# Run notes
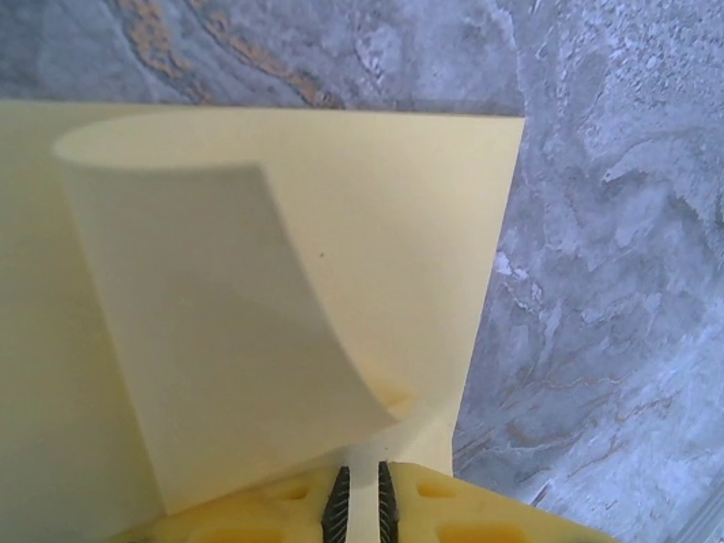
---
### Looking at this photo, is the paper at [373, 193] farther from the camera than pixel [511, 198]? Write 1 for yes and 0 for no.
0

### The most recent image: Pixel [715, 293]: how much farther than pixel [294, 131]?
~0.145 m

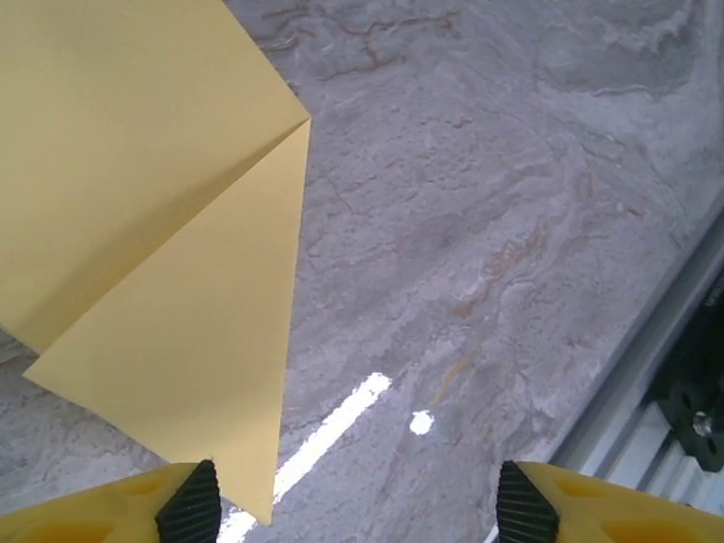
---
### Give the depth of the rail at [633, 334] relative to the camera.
~0.301 m

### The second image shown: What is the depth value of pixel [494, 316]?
~0.248 m

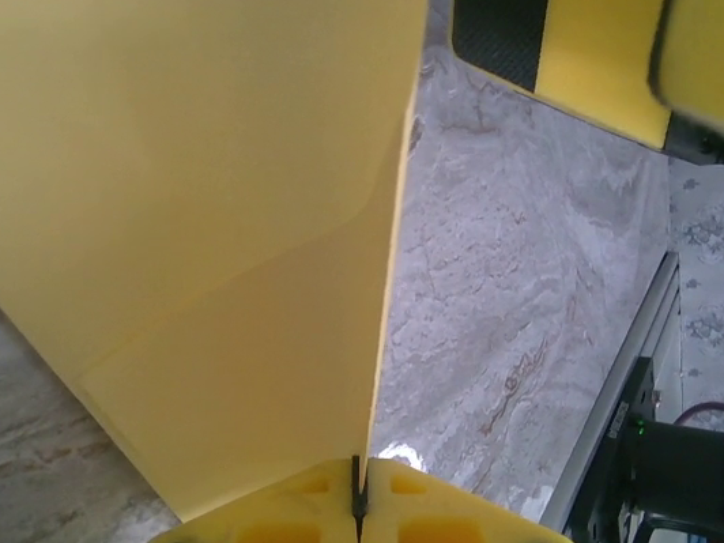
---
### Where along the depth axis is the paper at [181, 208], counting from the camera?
~0.100 m

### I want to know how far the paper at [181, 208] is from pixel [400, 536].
~0.069 m

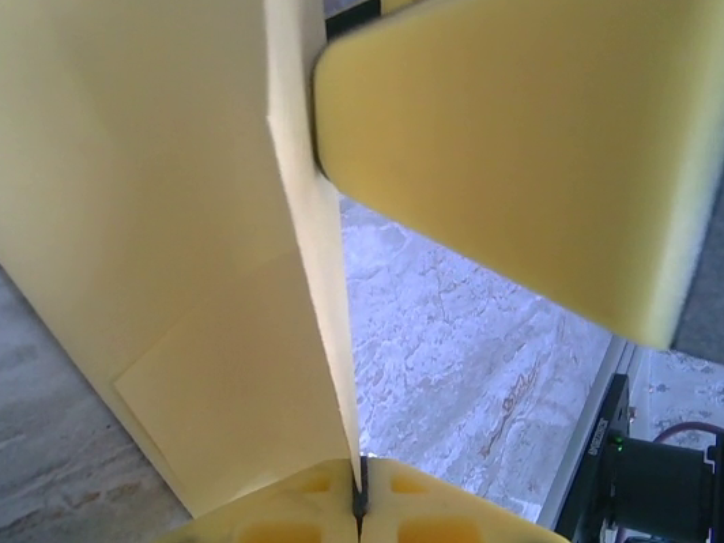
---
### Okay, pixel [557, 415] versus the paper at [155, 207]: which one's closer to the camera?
the paper at [155, 207]

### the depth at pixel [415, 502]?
~0.071 m

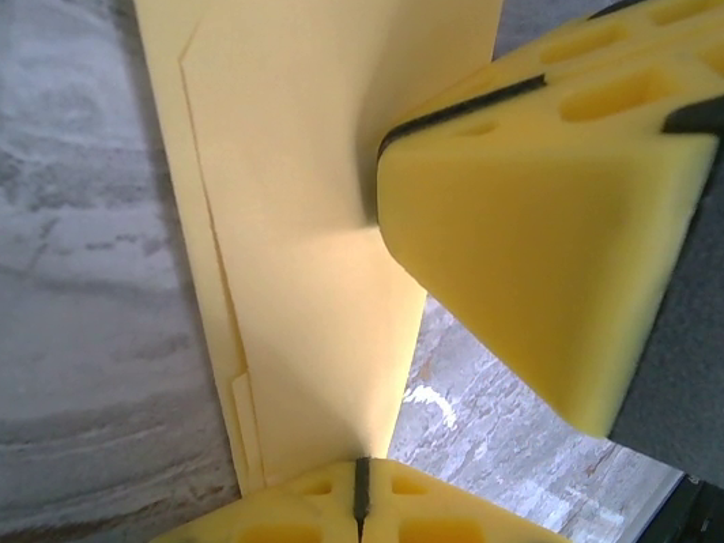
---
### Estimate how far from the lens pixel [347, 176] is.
~0.071 m

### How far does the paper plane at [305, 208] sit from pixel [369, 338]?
~0.025 m

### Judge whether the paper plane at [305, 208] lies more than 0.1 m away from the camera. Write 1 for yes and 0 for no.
0

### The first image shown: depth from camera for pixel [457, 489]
~0.076 m

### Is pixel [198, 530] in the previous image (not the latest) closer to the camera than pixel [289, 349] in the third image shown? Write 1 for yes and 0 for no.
1

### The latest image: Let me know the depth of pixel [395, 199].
~0.070 m

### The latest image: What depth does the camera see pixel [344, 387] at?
~0.083 m

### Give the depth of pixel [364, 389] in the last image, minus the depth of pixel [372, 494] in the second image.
-0.117 m

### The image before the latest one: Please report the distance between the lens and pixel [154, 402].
~0.080 m

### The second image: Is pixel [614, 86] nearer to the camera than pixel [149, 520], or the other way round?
pixel [149, 520]

